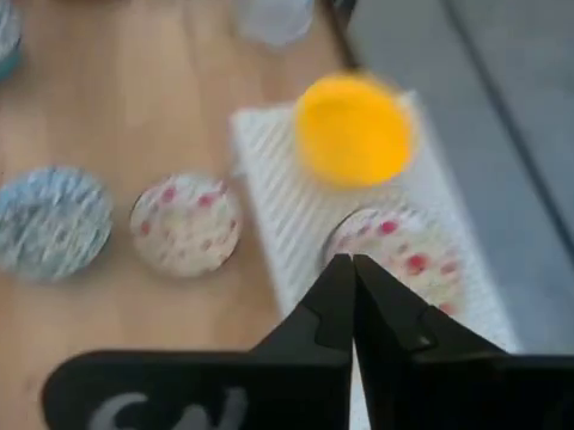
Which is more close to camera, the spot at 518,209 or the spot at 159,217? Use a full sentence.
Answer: Weighing the spot at 518,209 against the spot at 159,217 for camera distance, the nearer is the spot at 159,217.
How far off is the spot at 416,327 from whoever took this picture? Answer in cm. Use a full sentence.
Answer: In this image, the depth of the spot at 416,327 is roughly 6.4 centimeters.
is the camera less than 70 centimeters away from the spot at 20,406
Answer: yes
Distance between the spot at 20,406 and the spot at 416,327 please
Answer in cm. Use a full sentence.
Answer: The segment joining the spot at 20,406 and the spot at 416,327 has a length of 48.1 centimeters.
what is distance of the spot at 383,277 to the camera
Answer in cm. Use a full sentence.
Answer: The camera is separated from the spot at 383,277 by 8.8 centimeters.
